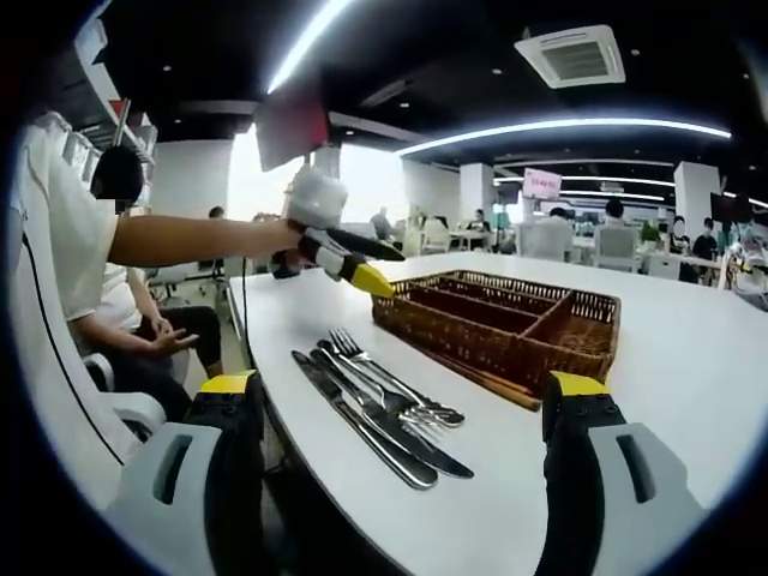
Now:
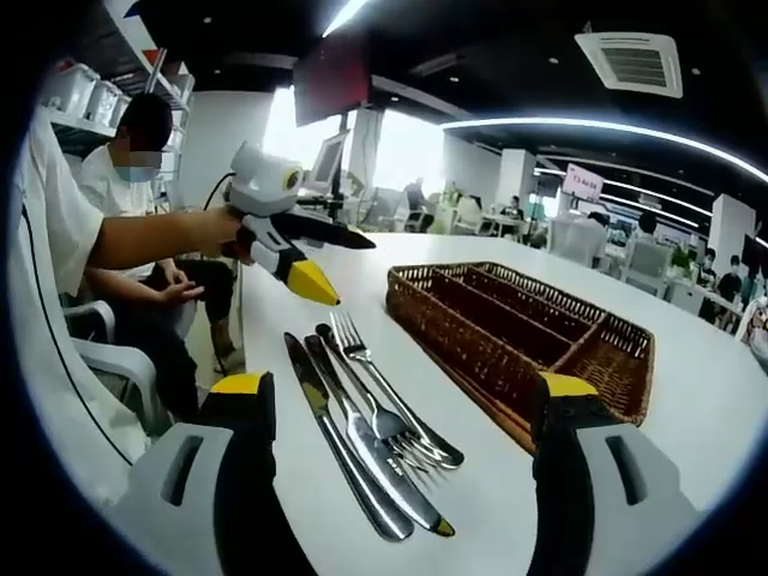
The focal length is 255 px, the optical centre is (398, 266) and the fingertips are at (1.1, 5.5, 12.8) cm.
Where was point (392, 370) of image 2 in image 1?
[389, 364]
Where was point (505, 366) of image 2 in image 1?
[485, 345]
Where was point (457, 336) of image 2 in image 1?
[440, 330]
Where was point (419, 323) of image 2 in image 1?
[405, 326]
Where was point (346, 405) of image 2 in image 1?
[357, 394]
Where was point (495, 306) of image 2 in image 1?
[468, 302]
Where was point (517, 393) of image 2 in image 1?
[499, 363]
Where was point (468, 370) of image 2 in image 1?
[453, 354]
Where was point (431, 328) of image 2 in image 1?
[416, 328]
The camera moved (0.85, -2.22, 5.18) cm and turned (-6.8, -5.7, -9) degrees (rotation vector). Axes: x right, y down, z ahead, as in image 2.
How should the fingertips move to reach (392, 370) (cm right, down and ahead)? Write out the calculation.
Match in image 1: (389, 364)
Lens distortion: small
Corrected for the turn = (389, 364) rotated by (6.8, 5.7, 9) degrees = (402, 330)
Disparity in y = 330 - 370 = -40 px
Pixels from centre = 330 - 266 = 64 px
Depth = (focal length * move down - pixels from centre * move ahead) / disparity = (255 * (-2.22) - 64 * 5.18) / (-40) = (-566.1 - 331.52) / (-40) = -897.62 / (-40) = 22.4 cm
Right of the camera ~ -0.6 cm
Down from the camera ~ 9.8 cm
Offset = (right, down, depth) - fingertips = (-0.6, 9.8, 22.4) - (1.1, 5.5, 12.8) = (-1.7, 4.3, 9.6) cm
Is that point where the fingertips would close? no
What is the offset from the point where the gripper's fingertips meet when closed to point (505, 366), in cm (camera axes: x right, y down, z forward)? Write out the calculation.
Match in image 1: (485, 345)
Lens distortion: too large to triangulate
Estimated depth ~ 19.1 cm
Right of the camera ~ 9.1 cm
Down from the camera ~ 8.6 cm
Offset = (right, down, depth) - fingertips = (9.1, 8.6, 19.1) - (1.1, 5.5, 12.8) = (8.0, 3.1, 6.3) cm
Is that point where the fingertips would close? no
